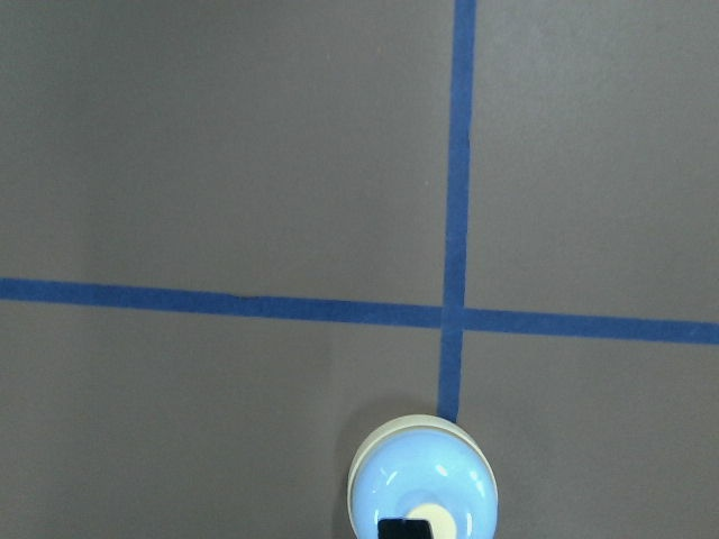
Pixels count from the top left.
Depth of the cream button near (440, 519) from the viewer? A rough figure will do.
about 187 millimetres

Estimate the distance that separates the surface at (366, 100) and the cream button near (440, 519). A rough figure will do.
about 174 millimetres

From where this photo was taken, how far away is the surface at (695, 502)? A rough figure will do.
about 227 millimetres

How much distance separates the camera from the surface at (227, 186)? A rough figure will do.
about 232 millimetres

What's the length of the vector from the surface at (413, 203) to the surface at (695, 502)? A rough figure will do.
about 182 millimetres

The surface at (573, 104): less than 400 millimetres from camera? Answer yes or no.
yes

